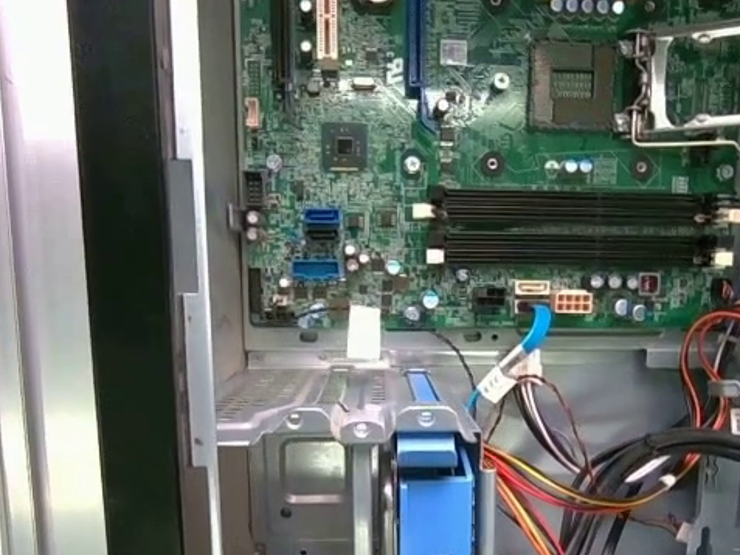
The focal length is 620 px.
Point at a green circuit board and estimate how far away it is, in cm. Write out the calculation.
Position in the image: (334, 141)
Endpoints: (242, 160), (734, 160)
Size in pixels = 734 - 242 = 492 px
Actual size: about 24.8 cm
Distance = focal length * actual size / size in pixels = 620 * 24.8 / 492 = 31.3 cm
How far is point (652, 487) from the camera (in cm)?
30.7
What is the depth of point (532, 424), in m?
0.31
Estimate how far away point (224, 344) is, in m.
0.27
